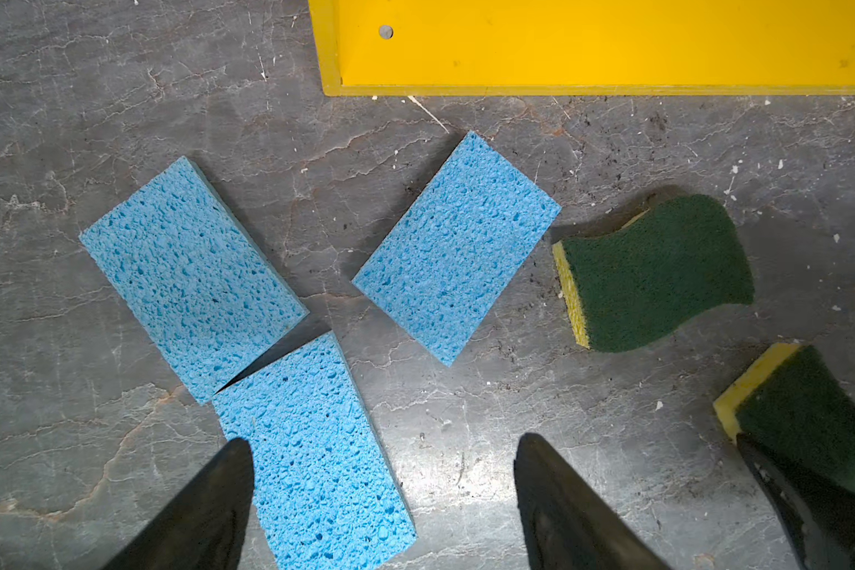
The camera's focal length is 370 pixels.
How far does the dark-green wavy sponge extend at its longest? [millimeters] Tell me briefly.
Probably 115 mm.
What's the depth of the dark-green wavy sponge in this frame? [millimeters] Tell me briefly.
Around 229 mm.
